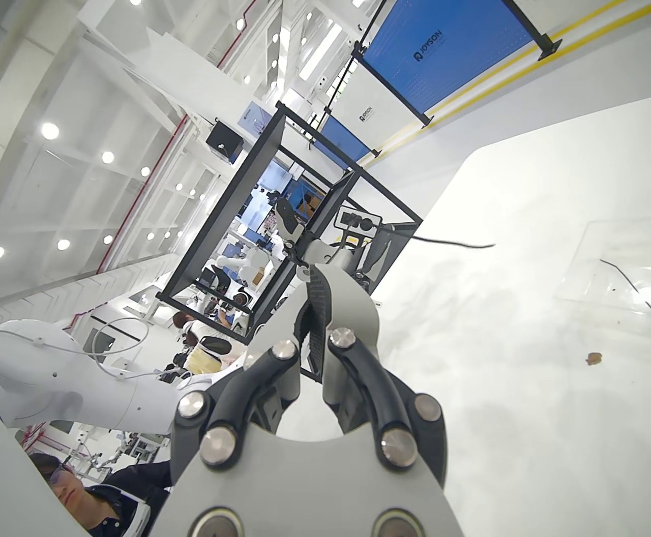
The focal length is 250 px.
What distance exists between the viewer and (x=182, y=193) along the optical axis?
15.203 feet

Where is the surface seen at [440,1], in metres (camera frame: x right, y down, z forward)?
(0.828, -1.818, 1.530)

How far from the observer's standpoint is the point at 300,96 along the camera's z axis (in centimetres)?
438.7

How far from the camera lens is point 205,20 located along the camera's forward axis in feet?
9.437

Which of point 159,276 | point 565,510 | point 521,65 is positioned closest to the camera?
point 565,510

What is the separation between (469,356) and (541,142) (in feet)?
1.295

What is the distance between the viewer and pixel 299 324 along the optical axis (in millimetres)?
99

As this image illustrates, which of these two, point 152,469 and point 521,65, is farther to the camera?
point 521,65

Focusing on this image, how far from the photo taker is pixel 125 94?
2690 millimetres

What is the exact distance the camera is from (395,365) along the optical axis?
1.354ft

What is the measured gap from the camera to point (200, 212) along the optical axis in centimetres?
495.6

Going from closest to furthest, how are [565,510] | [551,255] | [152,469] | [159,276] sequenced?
1. [565,510]
2. [551,255]
3. [152,469]
4. [159,276]

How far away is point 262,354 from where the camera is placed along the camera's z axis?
81 mm

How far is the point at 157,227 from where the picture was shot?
4.595 m

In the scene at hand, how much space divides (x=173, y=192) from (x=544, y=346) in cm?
536.3

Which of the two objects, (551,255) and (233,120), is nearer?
(551,255)

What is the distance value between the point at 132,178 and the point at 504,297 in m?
4.875

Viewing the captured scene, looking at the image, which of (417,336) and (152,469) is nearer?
(417,336)

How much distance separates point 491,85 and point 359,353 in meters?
2.612

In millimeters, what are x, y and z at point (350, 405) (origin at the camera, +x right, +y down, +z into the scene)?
(9, 45, 78)

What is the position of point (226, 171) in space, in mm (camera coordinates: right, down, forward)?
(-1745, -1689, 4463)

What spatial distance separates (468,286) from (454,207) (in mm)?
215
